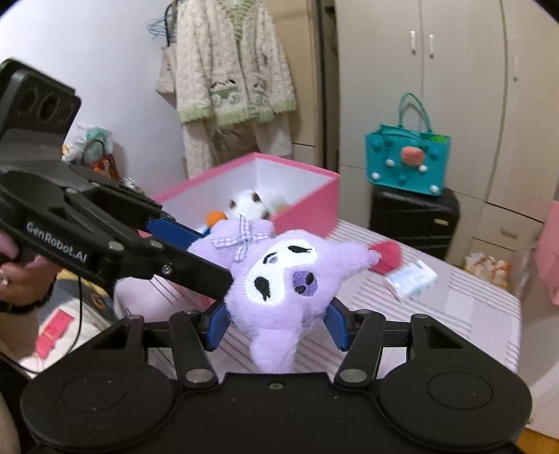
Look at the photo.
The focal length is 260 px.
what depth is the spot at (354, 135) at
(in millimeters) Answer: 1016 mm.
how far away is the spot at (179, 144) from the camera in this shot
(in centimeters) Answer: 150.5 cm.
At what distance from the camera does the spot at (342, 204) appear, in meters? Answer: 1.247 m.
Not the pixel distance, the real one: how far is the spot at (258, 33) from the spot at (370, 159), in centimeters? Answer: 75.1 cm.
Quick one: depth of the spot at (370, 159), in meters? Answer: 0.864 m.
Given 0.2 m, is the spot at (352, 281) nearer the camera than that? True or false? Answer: False.
